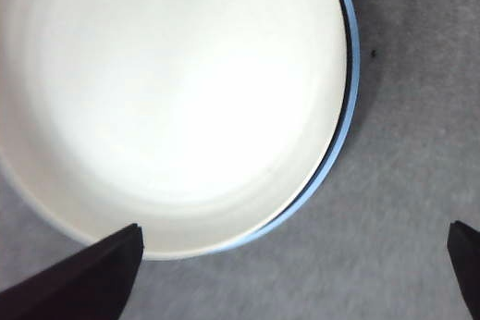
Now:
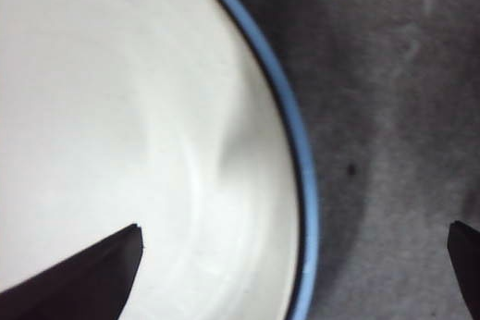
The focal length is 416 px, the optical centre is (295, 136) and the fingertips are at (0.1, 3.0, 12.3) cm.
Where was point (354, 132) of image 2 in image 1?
[376, 28]
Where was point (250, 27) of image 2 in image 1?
out of view
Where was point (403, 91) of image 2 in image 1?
[407, 0]
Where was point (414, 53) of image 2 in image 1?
out of view
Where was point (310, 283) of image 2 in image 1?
[347, 119]
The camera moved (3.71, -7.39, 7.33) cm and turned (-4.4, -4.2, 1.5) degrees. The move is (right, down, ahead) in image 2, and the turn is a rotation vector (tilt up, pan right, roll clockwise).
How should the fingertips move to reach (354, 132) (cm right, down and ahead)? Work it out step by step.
In image 1: (376, 28)
Lens distortion: small
With the camera's turn undone = (376, 28) rotated by (4.4, 4.2, -1.5) degrees = (407, -12)
Parallax in y = -12 - 132 = -144 px
Pixels from centre = -12 - 136 = -148 px
Depth = (focal length × move down - pixels from centre × move ahead) / parallax = (416 × (-7.39) - (-148) × 7.33) / (-144) = (-3074.24 - (-1084.84)) / (-144) = -1989.4 / (-144) = 13.8 cm
Right of the camera = (x - centre x) × depth / focal length = (354 - 295) × 13.8 / 416 = 2.0 cm
Down from the camera = (y - centre y) × depth / focal length = (132 - 136) × 13.8 / 416 = -0.1 cm
From the fingertips = (right, down, depth) - fingertips = (2.0, -0.1, 13.8) - (0.1, 3.0, 12.3) = (1.9, -3.1, 1.5) cm
Would closing now pinch that exact spot? no
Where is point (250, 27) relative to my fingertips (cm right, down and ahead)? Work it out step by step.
In image 1: out of view, so can't triangulate
Estimated depth ≈ 12.4 cm
Right of the camera = (x - centre x) × depth / focal length = (250 - 295) × 12.4 / 416 = -1.3 cm
Down from the camera = (y - centre y) × depth / focal length = (27 - 136) × 12.4 / 416 = -3.2 cm
From the fingertips = (right, down, depth) - fingertips = (-1.3, -3.2, 12.4) - (0.1, 3.0, 12.3) = (-1.4, -6.2, 0.1) cm
Would closing now pinch that exact spot? no
